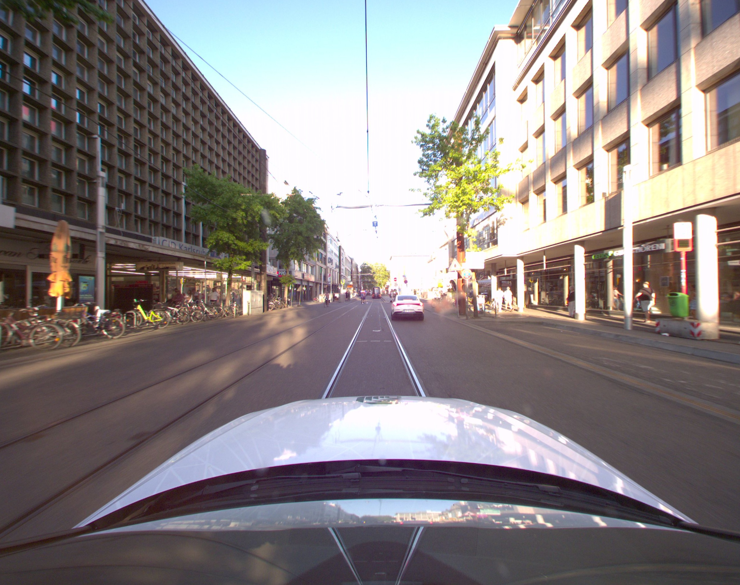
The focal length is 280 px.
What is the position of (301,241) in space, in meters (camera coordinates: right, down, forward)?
(-6.66, -4.40, 24.90)

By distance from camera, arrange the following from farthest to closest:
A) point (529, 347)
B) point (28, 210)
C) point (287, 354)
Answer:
point (28, 210)
point (529, 347)
point (287, 354)

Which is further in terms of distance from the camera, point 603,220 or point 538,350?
point 603,220

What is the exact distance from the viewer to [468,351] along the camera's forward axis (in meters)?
7.22

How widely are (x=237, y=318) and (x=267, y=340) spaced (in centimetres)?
822

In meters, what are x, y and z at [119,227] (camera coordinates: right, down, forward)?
(-13.32, -3.24, 14.42)

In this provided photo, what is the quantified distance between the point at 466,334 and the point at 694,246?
7.33 metres

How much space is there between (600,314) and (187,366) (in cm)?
2004

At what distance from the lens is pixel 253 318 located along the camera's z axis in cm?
1645

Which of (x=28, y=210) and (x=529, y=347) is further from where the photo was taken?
(x=28, y=210)

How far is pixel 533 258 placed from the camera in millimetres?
20982

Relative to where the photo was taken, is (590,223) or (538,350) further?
(590,223)

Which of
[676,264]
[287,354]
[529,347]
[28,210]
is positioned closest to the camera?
[287,354]

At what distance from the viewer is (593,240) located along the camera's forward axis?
1356 cm

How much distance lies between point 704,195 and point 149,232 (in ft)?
80.0

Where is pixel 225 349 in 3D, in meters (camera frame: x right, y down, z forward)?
(-4.24, 1.64, 7.82)

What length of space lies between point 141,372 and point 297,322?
937 centimetres

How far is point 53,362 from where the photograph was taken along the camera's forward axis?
6.09 metres

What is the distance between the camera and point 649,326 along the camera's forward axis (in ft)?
34.7

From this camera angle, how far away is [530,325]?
12.4 metres

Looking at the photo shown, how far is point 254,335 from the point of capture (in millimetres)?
10314

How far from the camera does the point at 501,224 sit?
18.9 meters

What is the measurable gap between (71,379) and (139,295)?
15764mm
